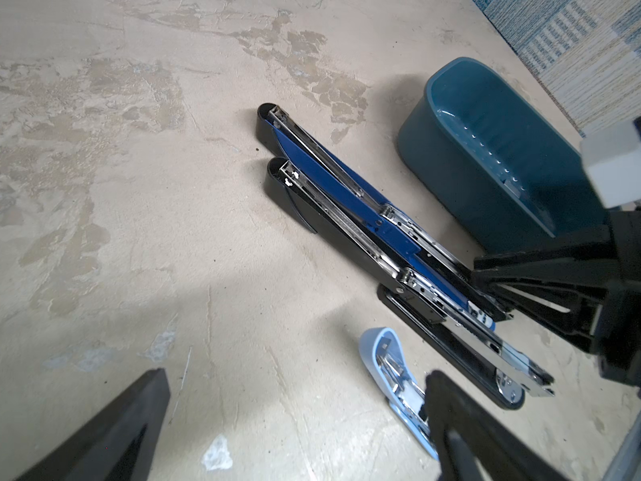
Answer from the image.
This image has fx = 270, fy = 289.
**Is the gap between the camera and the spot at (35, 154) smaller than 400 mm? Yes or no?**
yes

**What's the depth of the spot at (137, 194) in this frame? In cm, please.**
19.1

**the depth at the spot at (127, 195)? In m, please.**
0.188

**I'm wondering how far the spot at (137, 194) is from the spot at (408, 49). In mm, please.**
440

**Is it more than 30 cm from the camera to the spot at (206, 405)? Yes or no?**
no

